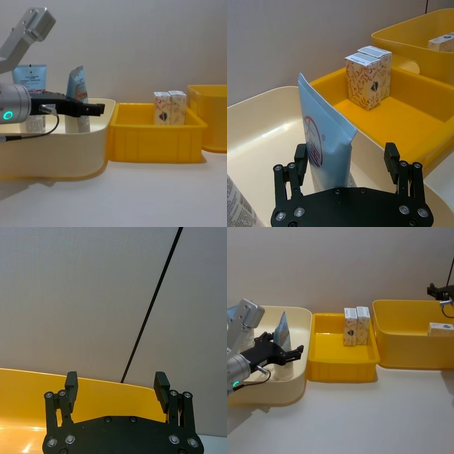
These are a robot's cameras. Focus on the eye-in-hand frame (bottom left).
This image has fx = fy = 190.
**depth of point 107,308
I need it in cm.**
22.0 centimeters

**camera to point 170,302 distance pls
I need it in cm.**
21.9 centimeters

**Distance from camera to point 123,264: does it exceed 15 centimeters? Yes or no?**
Yes

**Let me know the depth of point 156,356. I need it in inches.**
10.5 inches

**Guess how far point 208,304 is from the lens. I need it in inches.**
8.8 inches

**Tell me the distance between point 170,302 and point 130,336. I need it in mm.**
65 millimeters

